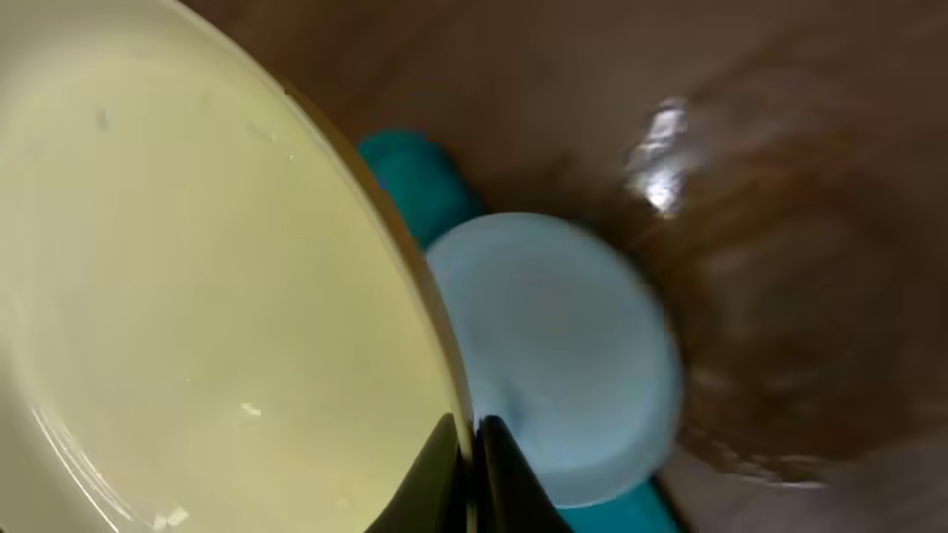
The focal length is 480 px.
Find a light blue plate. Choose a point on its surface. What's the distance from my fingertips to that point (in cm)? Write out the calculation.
Where the fingertips would meet: at (468, 441), depth ≈ 9.5 cm
Light blue plate: at (571, 348), depth ≈ 31.2 cm
Forward = object depth − fingertip depth = 31.2 − 9.5 = 21.7 cm
Right of the fingertips ≈ 6.6 cm
Down from the fingertips ≈ 2.0 cm
Total distance = √(forward² + right² + down²) = √(21.7² + 6.6² + 2.0²) = 22.8 cm
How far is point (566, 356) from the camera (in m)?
0.31
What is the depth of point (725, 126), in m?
0.27
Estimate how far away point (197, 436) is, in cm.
12.0
